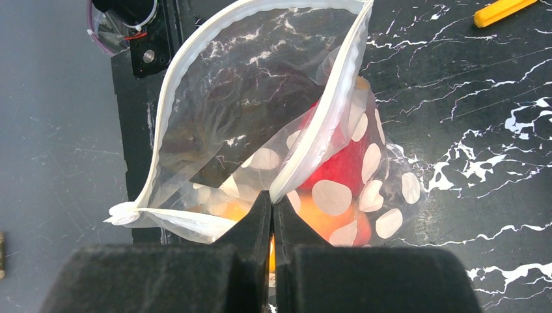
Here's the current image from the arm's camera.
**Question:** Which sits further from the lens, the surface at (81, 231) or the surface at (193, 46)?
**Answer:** The surface at (81, 231).

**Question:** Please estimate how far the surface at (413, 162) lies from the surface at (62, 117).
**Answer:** 53.3 centimeters.

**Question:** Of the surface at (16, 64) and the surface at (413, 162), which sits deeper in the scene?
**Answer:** The surface at (16, 64).

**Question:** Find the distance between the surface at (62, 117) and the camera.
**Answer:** 46.5 centimeters.

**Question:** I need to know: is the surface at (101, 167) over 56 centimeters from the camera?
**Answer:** No.

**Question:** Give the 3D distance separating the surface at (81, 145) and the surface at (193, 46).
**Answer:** 35.9 centimeters.

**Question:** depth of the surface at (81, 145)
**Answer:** 44.3 centimeters.

